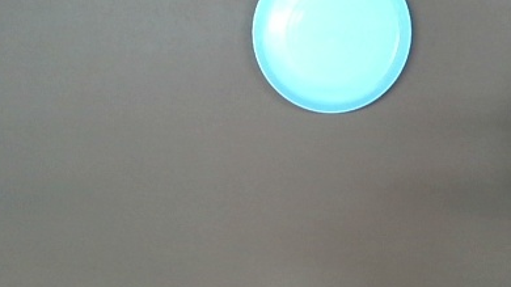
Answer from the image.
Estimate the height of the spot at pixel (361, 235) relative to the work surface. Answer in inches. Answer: 0.0 in
